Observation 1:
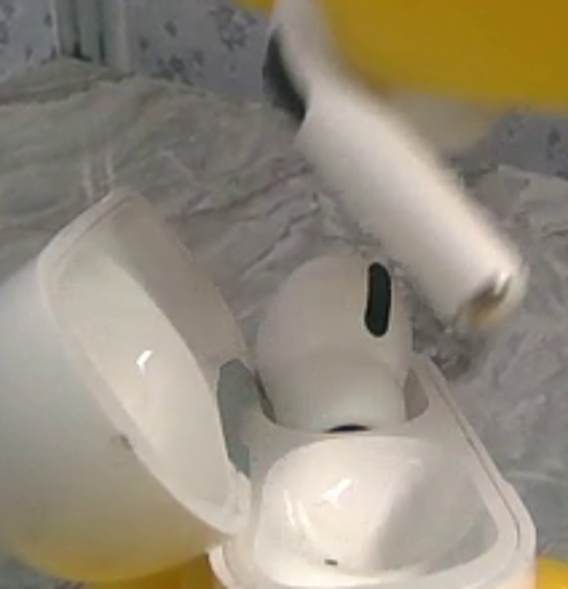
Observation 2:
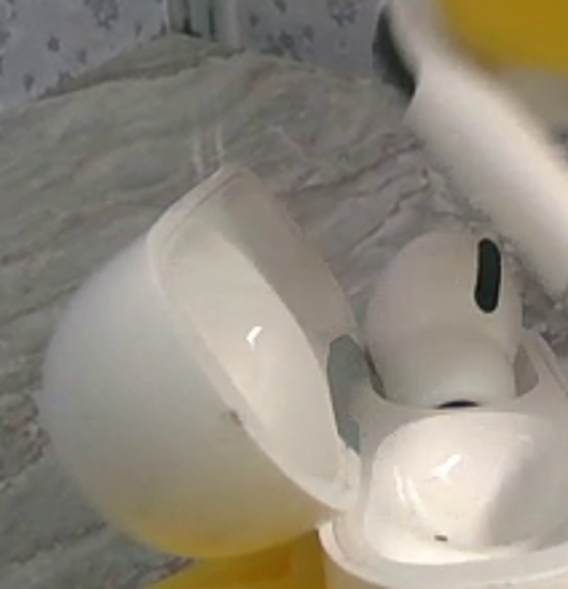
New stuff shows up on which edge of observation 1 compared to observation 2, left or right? right
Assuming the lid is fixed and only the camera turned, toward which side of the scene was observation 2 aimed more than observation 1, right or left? left
